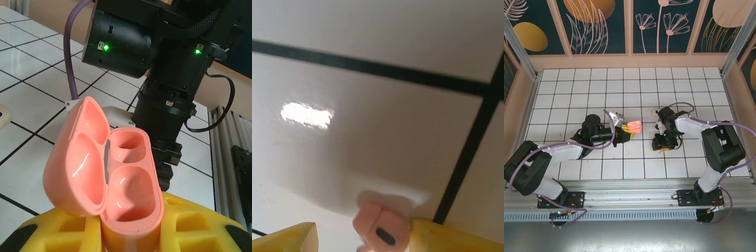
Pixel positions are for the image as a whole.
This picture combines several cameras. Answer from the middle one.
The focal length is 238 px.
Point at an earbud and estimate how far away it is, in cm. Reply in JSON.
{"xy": [380, 233], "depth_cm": 8.9}
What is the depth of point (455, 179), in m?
0.08
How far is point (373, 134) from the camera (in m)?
0.08
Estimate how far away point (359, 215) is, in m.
0.10
